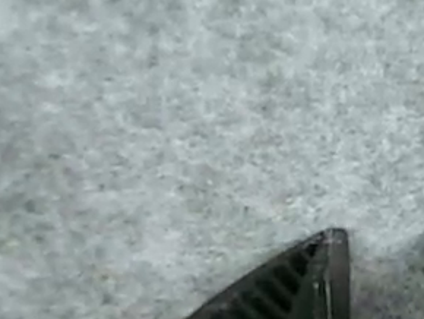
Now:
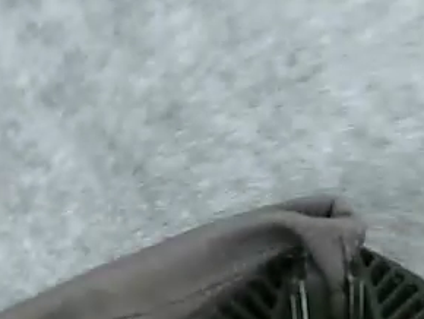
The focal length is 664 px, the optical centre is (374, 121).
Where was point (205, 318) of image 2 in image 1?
on the gripper
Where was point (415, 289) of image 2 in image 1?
on the gripper
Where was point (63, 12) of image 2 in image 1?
out of view
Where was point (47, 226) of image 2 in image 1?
out of view
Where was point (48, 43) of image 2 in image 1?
out of view
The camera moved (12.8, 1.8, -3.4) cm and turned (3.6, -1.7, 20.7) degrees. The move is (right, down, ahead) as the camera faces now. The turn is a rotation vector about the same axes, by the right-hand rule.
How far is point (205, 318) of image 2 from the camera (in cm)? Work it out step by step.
Match in image 1: it moves with the camera, so can't triangulate
Depth by eye ≈ 9.8 cm
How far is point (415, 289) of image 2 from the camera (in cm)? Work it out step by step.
Match in image 1: it moves with the camera, so can't triangulate
Depth by eye ≈ 10.9 cm
